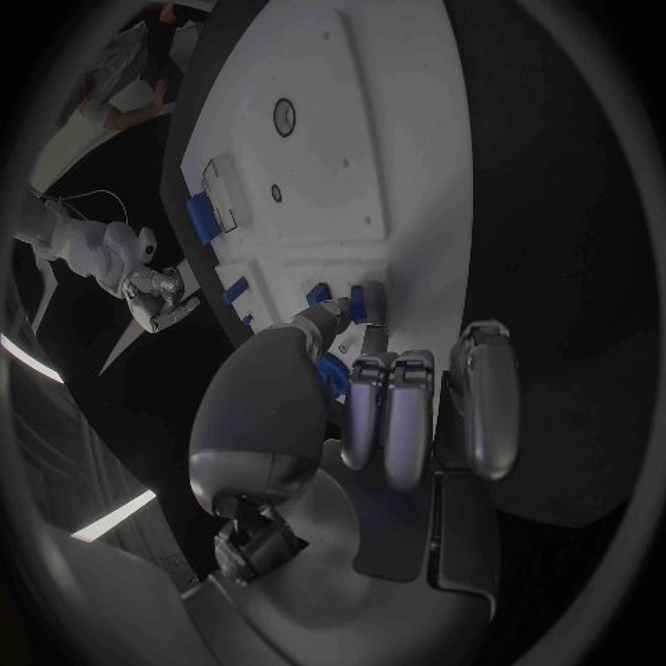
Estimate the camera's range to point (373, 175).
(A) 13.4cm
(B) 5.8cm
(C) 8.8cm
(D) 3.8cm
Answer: C
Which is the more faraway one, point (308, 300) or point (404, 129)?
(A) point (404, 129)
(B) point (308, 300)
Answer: B
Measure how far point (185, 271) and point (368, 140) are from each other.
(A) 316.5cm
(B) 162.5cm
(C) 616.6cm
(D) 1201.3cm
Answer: B
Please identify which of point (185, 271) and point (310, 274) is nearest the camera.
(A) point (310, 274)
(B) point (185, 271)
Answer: A
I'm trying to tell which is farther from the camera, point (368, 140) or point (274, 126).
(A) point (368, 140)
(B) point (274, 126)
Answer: B
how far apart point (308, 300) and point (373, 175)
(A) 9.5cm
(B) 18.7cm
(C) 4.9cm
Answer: A
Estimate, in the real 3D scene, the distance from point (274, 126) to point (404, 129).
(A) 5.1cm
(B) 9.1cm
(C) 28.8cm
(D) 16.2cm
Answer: B
